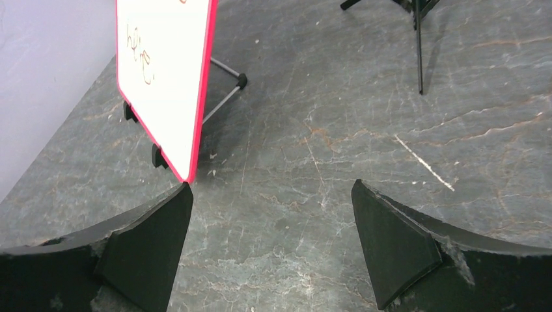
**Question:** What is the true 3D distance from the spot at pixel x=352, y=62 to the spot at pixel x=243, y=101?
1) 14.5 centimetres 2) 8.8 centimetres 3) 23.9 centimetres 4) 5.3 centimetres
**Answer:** 1) 14.5 centimetres

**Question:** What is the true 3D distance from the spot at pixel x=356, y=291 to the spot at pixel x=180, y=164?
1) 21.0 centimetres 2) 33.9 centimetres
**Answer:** 1) 21.0 centimetres

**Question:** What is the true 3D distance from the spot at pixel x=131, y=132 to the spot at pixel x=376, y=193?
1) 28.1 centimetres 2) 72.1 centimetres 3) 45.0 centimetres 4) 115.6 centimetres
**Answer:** 3) 45.0 centimetres

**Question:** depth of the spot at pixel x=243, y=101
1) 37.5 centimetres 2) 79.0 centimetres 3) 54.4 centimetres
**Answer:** 1) 37.5 centimetres

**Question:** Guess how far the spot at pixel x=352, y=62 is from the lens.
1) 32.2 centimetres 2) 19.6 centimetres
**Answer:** 1) 32.2 centimetres

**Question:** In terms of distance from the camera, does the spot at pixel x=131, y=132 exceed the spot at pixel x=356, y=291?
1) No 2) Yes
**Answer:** 2) Yes

